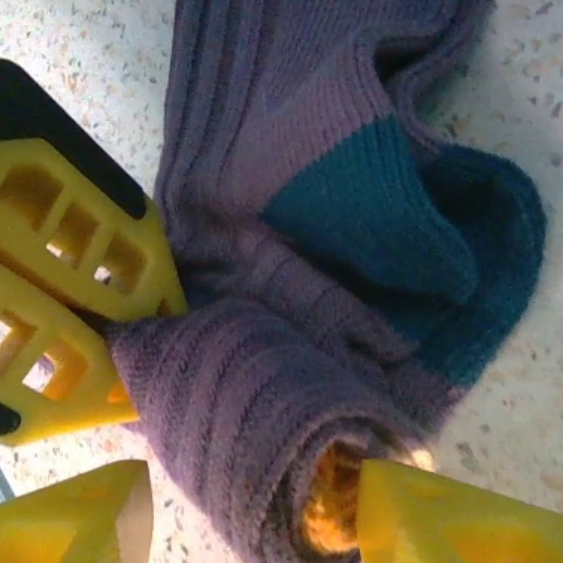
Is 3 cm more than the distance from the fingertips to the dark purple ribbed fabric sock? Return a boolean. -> False
